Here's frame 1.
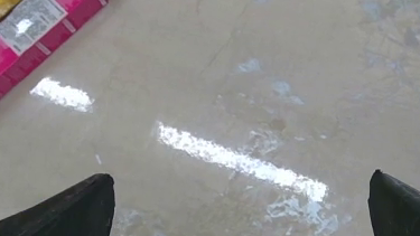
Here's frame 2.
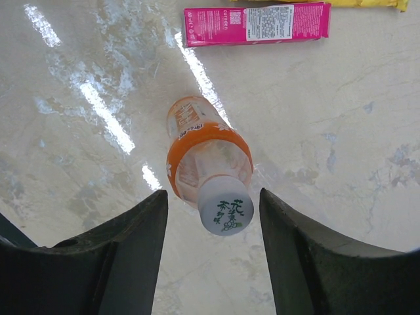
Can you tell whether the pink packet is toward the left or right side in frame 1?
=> Left
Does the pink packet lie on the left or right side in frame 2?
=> Right
